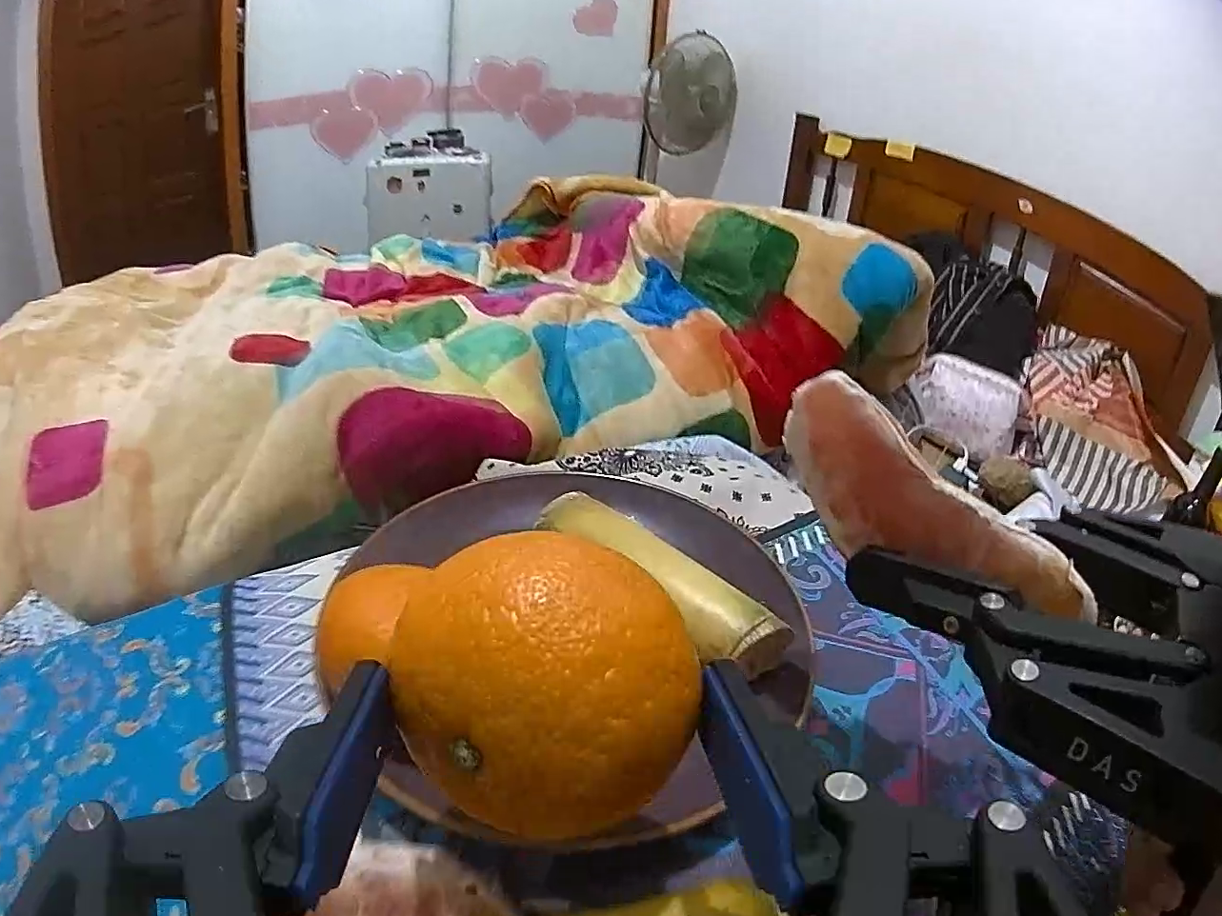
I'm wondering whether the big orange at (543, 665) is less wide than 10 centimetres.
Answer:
yes
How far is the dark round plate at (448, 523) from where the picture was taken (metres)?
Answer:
It's about 0.275 metres away.
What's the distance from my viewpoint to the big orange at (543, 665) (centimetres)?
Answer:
Depth: 9.5 centimetres.
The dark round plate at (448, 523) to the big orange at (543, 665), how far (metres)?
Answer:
It comes to 0.188 metres.
